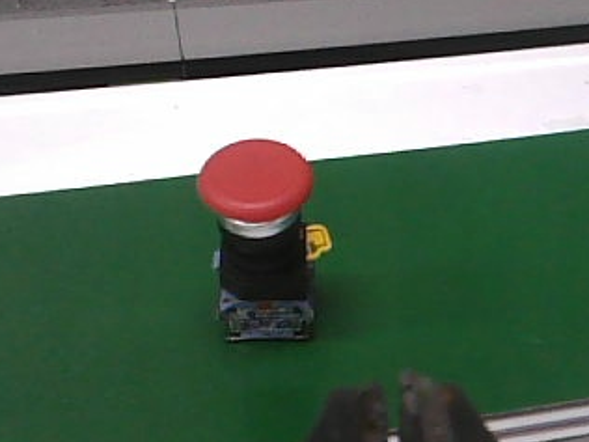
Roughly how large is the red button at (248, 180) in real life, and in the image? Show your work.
True span ~ 3.7 cm
Endpoints: (198, 180), (312, 180)
Span in pixels = 312 - 198 = 114 px
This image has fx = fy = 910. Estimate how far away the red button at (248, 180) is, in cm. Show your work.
Distance = focal length * true span / span in pixels = 910 * 3.7 / 114 = 29.5 cm
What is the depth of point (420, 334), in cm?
35.2
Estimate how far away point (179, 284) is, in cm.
36.5
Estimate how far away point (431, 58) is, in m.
0.607
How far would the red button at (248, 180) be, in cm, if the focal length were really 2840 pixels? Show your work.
Distance = focal length * true span / span in pixels = 2840 * 3.7 / 114 = 92.2 cm
